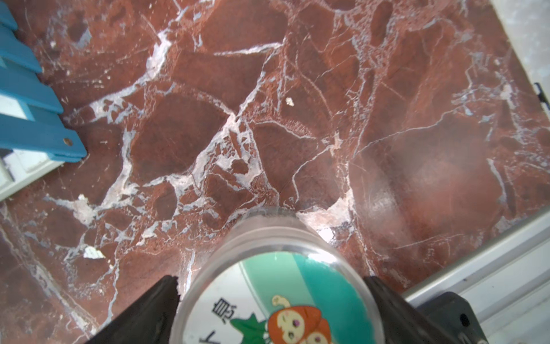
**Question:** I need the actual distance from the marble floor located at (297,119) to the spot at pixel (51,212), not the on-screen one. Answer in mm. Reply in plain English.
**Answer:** 213 millimetres

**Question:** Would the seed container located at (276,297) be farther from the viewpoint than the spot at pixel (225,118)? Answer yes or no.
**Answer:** no

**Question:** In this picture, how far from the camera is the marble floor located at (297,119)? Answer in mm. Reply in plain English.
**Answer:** It's about 164 millimetres away.

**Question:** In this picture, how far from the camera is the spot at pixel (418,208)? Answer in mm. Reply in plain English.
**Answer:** I'd estimate 167 millimetres.

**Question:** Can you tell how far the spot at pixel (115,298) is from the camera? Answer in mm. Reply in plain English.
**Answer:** Maybe 157 millimetres.

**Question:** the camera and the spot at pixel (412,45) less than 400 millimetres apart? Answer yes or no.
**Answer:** yes

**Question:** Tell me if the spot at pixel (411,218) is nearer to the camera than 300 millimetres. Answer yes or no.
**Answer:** yes

